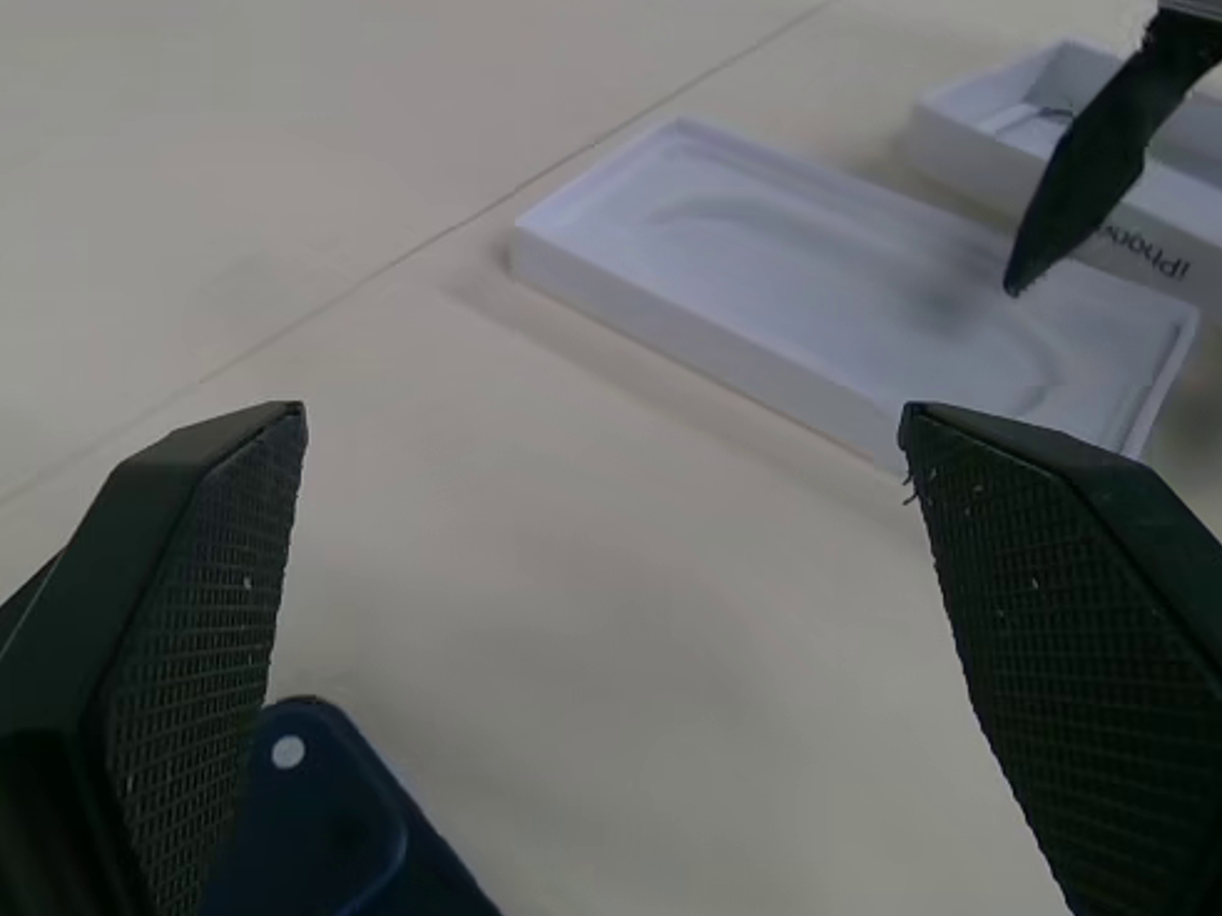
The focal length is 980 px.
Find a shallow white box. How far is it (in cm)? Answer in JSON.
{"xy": [817, 289], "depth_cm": 29.6}
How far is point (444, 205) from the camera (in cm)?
33.2
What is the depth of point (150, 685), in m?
0.063
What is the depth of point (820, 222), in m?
0.323
